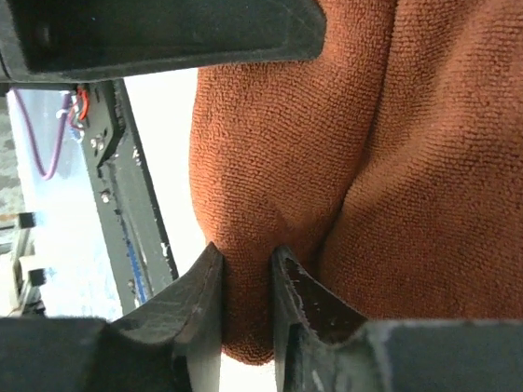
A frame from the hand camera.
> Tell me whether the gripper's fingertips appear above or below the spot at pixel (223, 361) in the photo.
above
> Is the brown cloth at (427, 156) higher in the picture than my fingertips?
yep
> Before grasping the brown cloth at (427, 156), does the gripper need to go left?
nope
